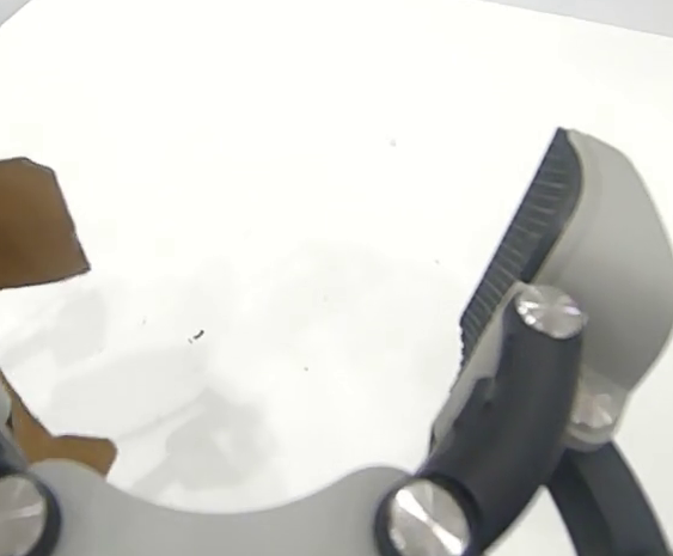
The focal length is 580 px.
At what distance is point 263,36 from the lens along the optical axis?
53.4cm

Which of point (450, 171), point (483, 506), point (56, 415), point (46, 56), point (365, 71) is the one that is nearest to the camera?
point (483, 506)

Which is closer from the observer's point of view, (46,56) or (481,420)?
(481,420)

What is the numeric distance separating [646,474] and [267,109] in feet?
1.14

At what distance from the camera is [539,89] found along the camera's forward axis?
0.47 meters

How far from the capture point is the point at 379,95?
483mm

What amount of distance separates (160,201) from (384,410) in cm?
22.8

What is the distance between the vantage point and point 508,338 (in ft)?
0.28

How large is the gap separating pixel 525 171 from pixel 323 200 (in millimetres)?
141

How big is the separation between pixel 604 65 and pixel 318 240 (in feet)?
0.86

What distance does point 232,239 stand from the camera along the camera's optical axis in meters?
0.43

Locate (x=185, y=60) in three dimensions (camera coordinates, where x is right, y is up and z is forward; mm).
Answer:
(-140, 213, 532)

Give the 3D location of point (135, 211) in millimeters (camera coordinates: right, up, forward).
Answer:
(-158, 51, 453)

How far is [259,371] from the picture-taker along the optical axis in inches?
15.28

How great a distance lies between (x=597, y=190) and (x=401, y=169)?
363mm

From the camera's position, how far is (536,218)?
0.10m

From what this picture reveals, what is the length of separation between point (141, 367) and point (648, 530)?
1.148 ft

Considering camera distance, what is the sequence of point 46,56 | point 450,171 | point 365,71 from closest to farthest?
point 450,171, point 365,71, point 46,56

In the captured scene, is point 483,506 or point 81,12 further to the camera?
point 81,12

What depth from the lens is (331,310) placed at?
1.318ft

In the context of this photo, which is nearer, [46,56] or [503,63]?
[503,63]

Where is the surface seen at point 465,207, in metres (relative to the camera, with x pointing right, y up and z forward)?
(0.092, 0.051, 0.427)

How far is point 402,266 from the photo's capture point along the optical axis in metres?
0.41
